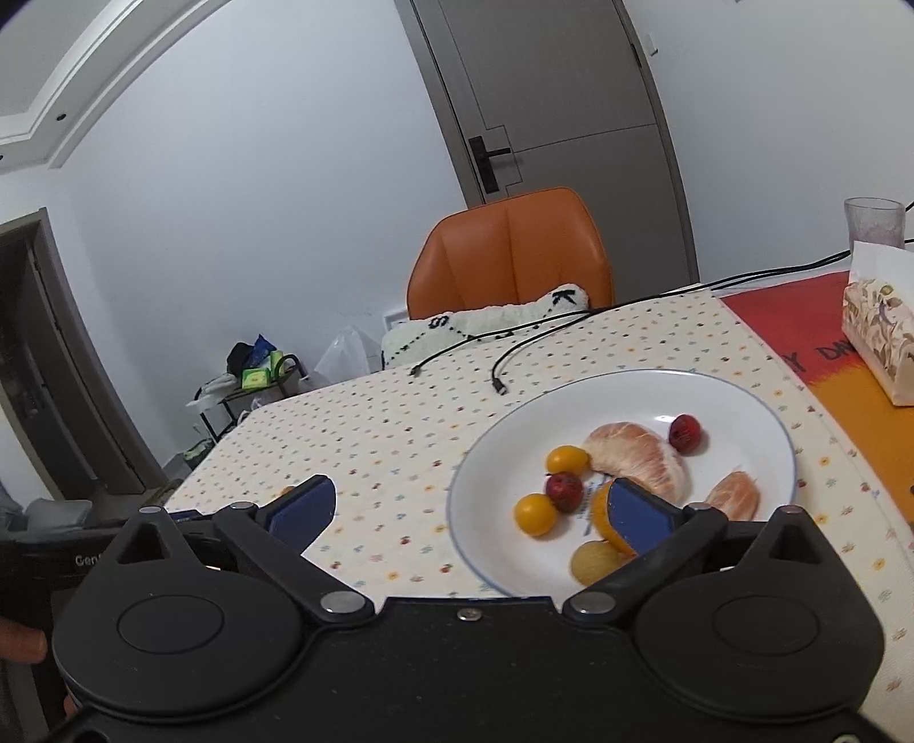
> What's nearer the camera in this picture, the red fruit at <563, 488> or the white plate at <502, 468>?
I'd say the red fruit.
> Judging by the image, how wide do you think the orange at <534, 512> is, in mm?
Around 24 millimetres, I'd say.
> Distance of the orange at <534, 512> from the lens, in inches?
9.3 inches or so.
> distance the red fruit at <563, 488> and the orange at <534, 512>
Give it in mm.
I get 24 millimetres.
